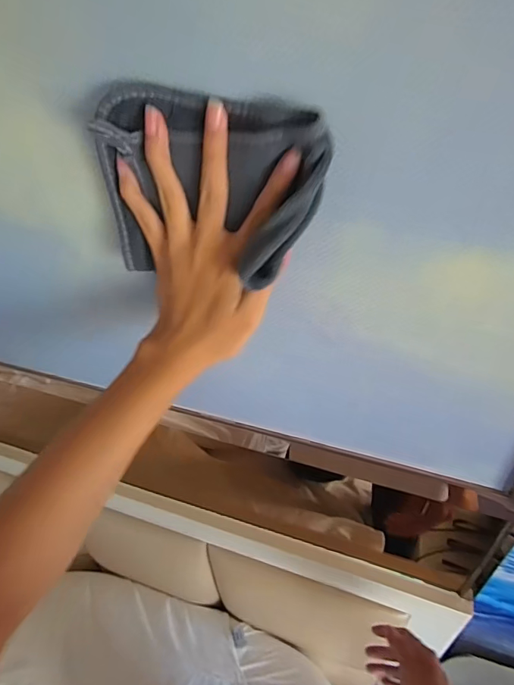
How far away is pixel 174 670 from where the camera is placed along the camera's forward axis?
733 mm

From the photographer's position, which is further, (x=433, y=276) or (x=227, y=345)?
(x=227, y=345)

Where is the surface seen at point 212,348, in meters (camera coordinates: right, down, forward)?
(-0.033, 0.005, 0.327)

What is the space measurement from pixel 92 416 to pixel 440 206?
0.908 feet

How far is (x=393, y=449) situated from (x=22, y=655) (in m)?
0.72

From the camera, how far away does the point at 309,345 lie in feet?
1.19

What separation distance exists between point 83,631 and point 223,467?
43.6 centimetres

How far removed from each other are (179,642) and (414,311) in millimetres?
730

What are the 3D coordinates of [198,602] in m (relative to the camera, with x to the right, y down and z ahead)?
(-0.106, 0.471, 0.806)

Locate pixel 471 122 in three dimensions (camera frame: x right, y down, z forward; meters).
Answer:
(0.119, -0.122, 0.244)

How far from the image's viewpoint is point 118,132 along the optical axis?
0.28 metres

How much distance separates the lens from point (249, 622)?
77.9 centimetres

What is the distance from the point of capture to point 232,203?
0.957 ft

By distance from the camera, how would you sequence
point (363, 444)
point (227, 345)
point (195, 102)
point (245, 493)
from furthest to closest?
point (245, 493)
point (363, 444)
point (227, 345)
point (195, 102)

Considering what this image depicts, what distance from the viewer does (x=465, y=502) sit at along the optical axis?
2.012ft

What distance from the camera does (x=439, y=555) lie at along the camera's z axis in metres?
0.99

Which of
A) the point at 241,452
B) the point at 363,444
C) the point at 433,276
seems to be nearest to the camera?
the point at 433,276

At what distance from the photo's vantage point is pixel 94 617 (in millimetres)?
782

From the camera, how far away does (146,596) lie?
82.5 centimetres

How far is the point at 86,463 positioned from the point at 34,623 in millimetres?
631

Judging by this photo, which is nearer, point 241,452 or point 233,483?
point 233,483

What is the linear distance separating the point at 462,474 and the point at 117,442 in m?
0.30
